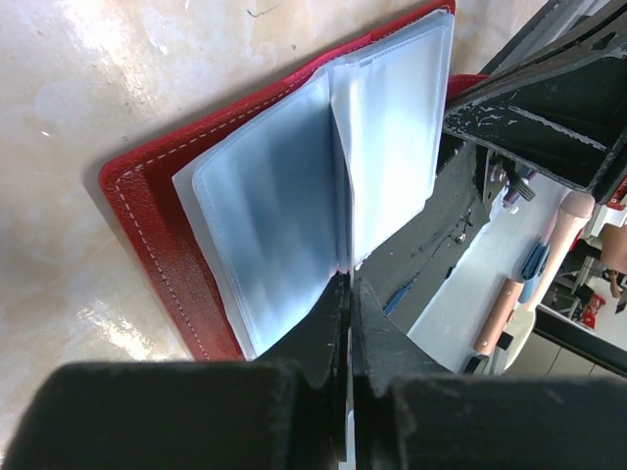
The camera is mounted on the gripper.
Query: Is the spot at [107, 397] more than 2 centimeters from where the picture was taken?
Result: yes
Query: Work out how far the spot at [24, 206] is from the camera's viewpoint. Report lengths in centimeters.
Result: Looks like 9 centimeters.
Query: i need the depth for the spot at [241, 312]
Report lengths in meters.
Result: Depth: 0.15 meters.
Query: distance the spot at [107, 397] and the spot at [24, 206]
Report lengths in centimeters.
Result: approx 8 centimeters
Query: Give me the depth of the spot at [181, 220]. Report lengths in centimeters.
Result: The depth is 12 centimeters.
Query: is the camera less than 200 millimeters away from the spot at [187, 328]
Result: yes
